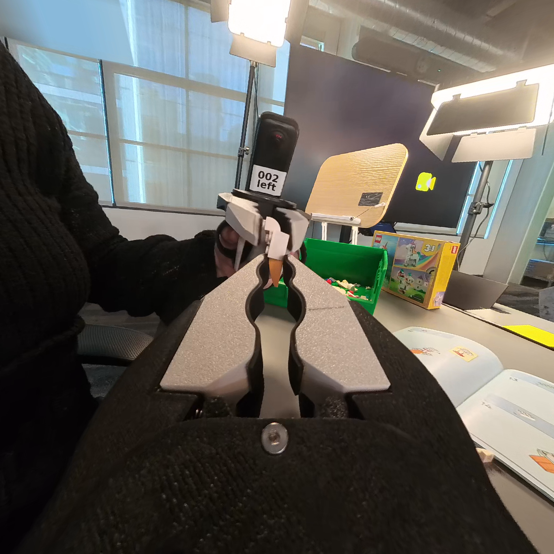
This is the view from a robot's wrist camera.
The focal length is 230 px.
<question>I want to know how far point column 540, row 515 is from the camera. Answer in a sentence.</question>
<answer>I'd say 15 cm.</answer>
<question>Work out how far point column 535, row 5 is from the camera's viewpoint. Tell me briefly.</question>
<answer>About 232 cm.</answer>
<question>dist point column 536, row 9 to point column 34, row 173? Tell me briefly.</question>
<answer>roughly 438 cm</answer>
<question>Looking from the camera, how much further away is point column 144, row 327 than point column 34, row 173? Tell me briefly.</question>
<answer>140 cm.</answer>
